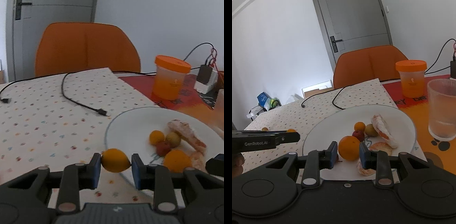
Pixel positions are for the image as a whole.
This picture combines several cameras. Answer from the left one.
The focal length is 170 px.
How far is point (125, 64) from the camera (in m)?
0.730
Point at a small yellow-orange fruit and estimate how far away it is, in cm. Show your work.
Location: (116, 160)
Edge pixels: (108, 148), (120, 172)
Apparent span = √((120 - 108)² + (172 - 148)²) = 27 px
Real span ≈ 2.3 cm
Depth = focal length × real span / apparent span = 170 × 2.3 / 27 = 14.5 cm
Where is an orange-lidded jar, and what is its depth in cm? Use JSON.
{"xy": [171, 77], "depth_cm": 41.0}
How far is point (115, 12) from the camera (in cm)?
122.0
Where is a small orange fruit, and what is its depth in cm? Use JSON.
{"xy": [156, 137], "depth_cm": 26.2}
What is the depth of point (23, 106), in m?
0.311
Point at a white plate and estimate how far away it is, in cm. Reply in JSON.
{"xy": [132, 122], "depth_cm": 27.7}
